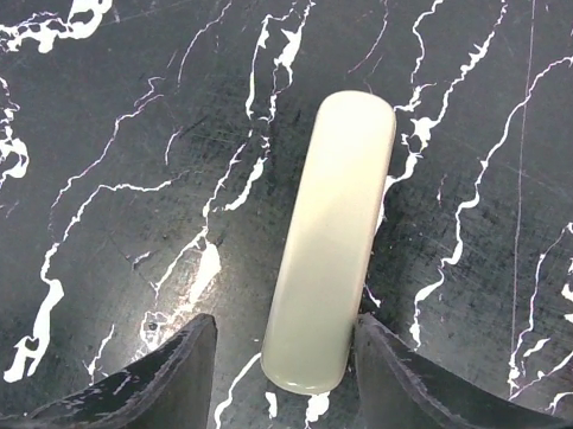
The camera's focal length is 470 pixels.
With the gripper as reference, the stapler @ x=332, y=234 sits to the right.
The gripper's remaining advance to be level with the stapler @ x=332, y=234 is 24 mm.
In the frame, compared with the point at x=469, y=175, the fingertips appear lower.
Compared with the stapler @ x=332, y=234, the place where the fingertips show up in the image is lower.
